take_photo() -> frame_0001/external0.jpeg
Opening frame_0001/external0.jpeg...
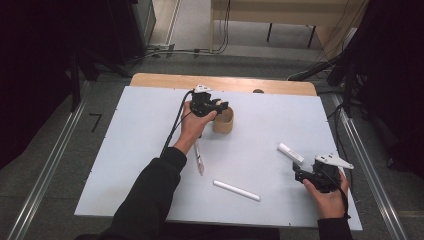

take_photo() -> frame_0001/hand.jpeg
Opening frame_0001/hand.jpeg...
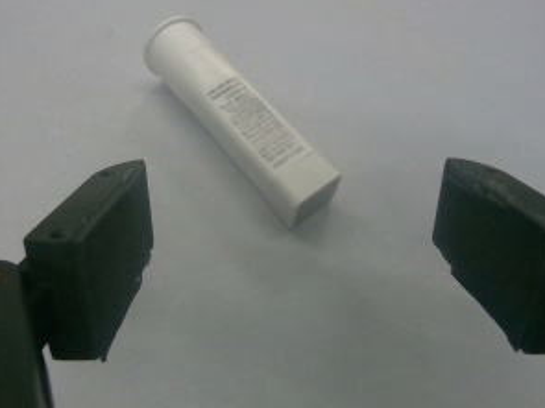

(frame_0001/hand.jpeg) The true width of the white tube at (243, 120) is two centimetres.
